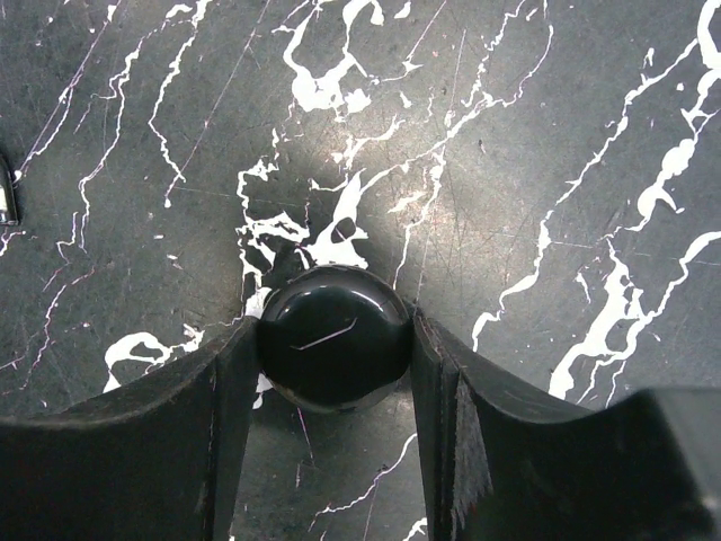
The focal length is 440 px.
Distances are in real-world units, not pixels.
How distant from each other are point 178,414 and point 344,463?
0.333 ft

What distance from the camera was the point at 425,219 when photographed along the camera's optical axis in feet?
0.488

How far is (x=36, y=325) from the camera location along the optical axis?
0.150 metres

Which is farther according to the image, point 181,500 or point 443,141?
point 443,141

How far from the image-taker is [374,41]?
5.44 inches

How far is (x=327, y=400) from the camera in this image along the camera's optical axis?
13.8 cm

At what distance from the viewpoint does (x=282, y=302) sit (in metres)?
0.134

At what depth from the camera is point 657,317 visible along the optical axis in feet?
0.520

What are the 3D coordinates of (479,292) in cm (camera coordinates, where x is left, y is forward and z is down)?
(-4.1, 15.4, 0.6)

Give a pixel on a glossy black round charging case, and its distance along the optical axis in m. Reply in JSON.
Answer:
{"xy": [334, 321], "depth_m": 0.133}

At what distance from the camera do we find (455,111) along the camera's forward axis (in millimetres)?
143

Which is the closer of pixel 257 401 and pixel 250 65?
pixel 250 65

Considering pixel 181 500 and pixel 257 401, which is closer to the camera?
pixel 181 500

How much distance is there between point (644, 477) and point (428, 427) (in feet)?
0.285

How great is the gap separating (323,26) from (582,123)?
0.090 m

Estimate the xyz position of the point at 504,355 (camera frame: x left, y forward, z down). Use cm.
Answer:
(-5.1, 15.9, 2.9)

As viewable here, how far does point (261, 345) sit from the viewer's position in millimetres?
138

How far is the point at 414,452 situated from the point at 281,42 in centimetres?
14.8
